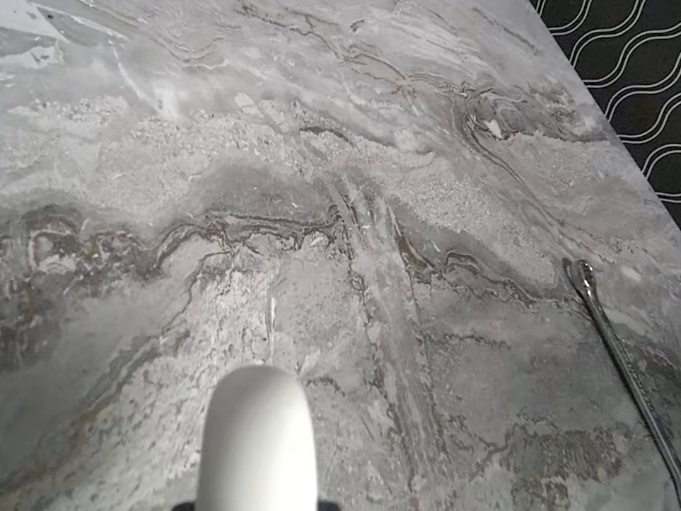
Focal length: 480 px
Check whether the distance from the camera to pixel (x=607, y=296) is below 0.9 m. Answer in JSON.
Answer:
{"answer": true}
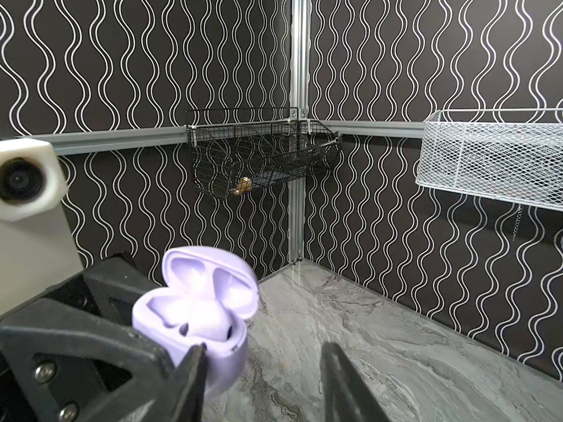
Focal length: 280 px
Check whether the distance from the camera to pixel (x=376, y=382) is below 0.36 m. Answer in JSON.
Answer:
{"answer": false}
